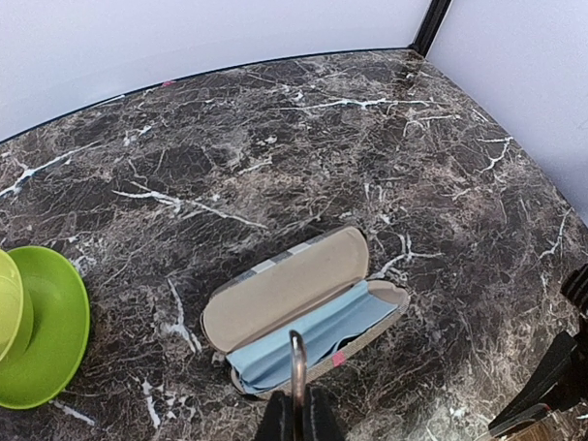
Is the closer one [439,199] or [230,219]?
[230,219]

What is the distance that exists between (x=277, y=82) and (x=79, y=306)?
395mm

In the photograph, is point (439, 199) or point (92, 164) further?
point (439, 199)

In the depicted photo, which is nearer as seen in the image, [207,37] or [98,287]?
[98,287]

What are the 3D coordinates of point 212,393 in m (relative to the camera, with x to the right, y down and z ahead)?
(-0.064, 0.135, 0.232)

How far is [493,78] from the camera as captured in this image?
58.1cm

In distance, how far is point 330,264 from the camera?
0.279 m

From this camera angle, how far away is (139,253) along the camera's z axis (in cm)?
28.7

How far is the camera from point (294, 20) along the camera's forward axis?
0.490 meters

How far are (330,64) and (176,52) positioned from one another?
25.7 cm

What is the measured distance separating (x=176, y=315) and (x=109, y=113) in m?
0.292

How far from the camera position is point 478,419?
9.62 inches

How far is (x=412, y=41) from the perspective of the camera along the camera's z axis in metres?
0.678

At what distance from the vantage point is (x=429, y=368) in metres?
0.270

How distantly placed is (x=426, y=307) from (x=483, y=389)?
10.6cm

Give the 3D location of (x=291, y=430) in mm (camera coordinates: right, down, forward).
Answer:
(-1, 52, 71)

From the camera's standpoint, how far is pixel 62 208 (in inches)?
11.63

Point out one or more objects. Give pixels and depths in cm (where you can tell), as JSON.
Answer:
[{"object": "pale blue cloth", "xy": [309, 336]}, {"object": "green dish", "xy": [52, 327], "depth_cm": 22.6}, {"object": "open case", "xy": [280, 293], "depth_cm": 26.0}]
